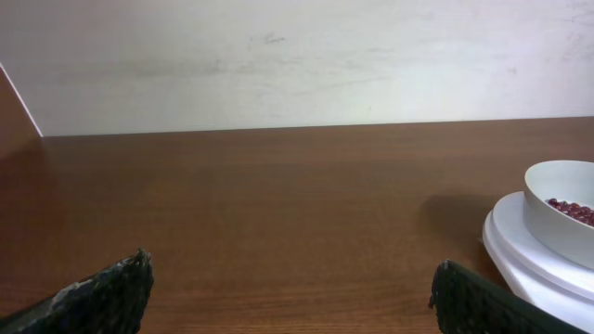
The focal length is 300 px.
range to the scale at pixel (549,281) from gripper tips	26.7 centimetres
